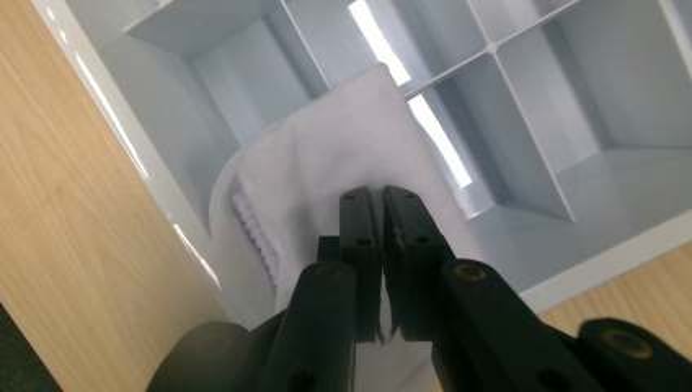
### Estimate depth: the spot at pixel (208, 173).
138 mm

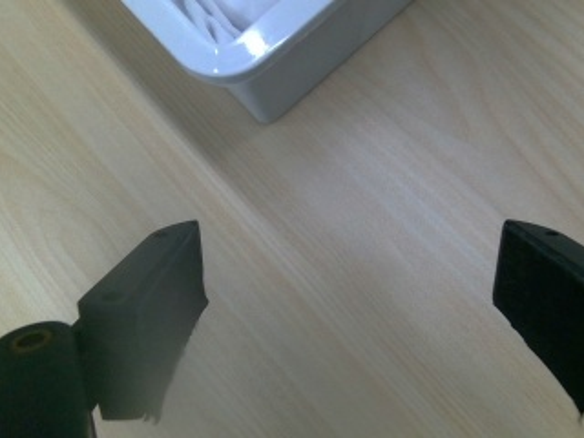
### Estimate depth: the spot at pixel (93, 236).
186 mm

